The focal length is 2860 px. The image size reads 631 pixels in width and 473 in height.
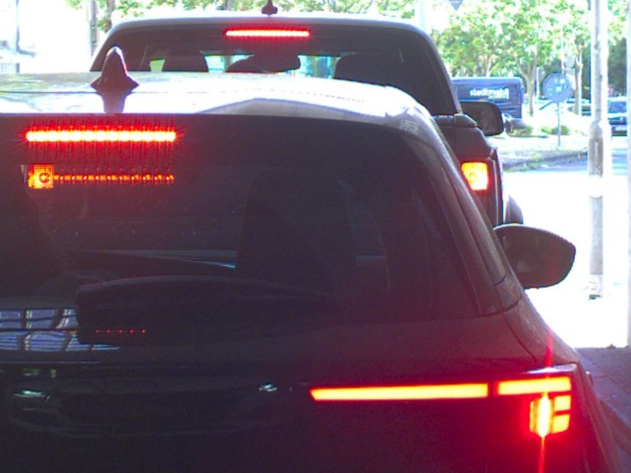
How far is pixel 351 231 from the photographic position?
4.76m

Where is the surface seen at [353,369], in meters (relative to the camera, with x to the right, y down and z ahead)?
(0.06, 0.21, 4.44)

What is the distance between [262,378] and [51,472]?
0.35m

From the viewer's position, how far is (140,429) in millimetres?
4282

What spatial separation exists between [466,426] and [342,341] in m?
0.24

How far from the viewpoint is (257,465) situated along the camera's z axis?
14.2 feet

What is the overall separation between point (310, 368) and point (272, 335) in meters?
0.09

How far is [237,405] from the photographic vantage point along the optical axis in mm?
4347

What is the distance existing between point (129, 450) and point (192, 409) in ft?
0.38

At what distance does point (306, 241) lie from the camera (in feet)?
15.5

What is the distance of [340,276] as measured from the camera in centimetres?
455

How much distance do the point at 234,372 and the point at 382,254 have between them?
0.35m

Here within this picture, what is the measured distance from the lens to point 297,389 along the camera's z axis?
14.1ft

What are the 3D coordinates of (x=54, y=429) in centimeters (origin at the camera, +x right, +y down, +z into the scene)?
(-39, 29, 430)

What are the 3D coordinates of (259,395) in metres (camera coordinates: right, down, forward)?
(-0.09, 0.24, 4.36)

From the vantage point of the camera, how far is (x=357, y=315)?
177 inches

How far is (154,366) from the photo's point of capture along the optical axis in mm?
4415
